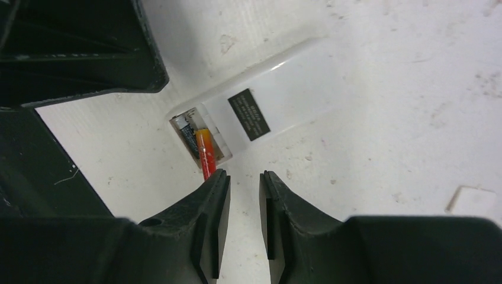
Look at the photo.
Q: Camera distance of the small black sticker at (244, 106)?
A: I'd estimate 184 millimetres.
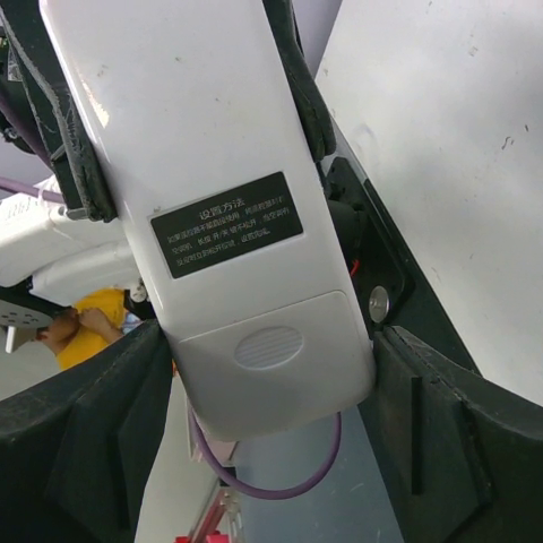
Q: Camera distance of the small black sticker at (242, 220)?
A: I'd estimate 120 millimetres.
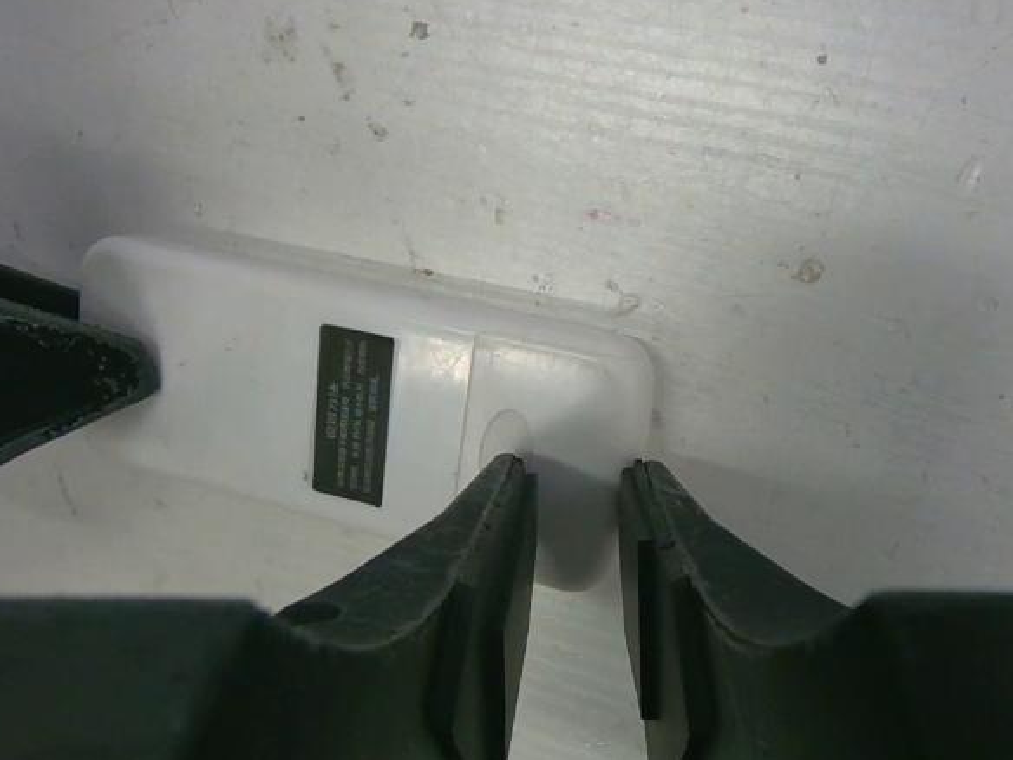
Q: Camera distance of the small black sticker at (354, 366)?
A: I'd estimate 155 millimetres.
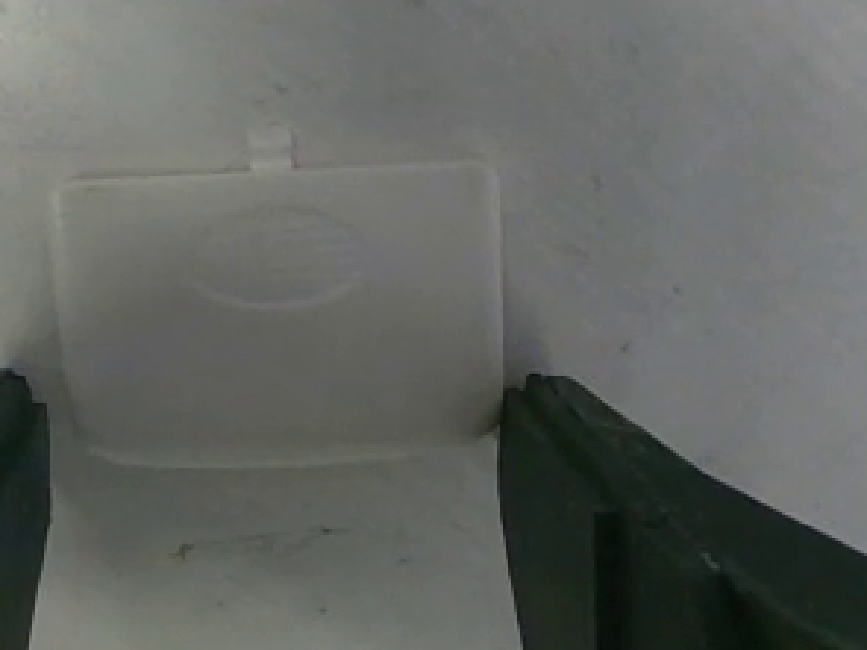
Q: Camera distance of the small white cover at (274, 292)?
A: I'd estimate 144 millimetres.
